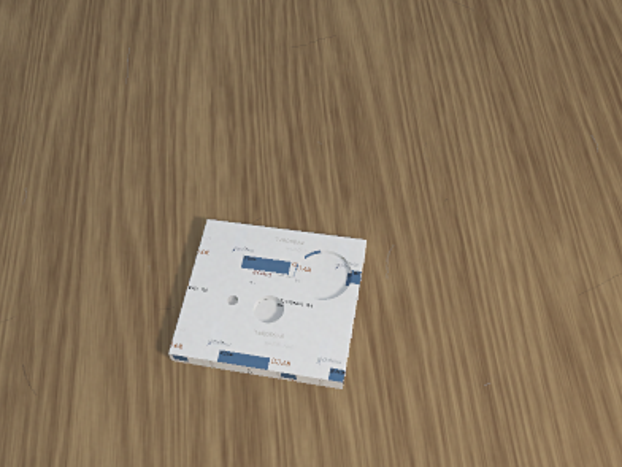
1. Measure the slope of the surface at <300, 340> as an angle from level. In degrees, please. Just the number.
0
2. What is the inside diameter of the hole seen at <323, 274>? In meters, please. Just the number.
0.04
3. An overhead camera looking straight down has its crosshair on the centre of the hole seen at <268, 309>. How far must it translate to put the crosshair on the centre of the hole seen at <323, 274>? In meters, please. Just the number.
0.04
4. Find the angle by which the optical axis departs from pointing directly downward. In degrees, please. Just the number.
33
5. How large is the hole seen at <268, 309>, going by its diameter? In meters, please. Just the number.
0.02
